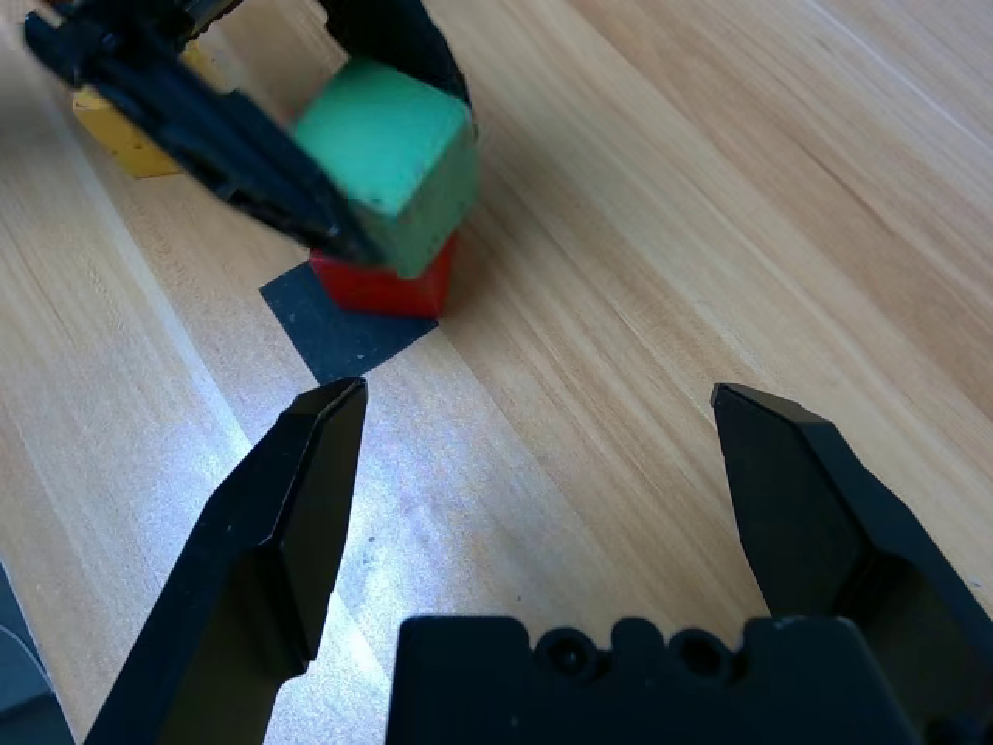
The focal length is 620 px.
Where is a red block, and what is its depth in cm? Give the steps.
Position in the image: (385, 286)
Opposite edges: (328, 292), (449, 275)
Apparent span = sqrt((449 - 328)**2 + (292 - 275)**2) = 122 px
Actual span ~ 4.3 cm
Distance from the camera = focal length * actual span / apparent span = 620 * 4.3 / 122 = 21.9 cm
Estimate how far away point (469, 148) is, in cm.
17.7
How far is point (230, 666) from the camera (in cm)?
7.2
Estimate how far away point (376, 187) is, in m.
0.158
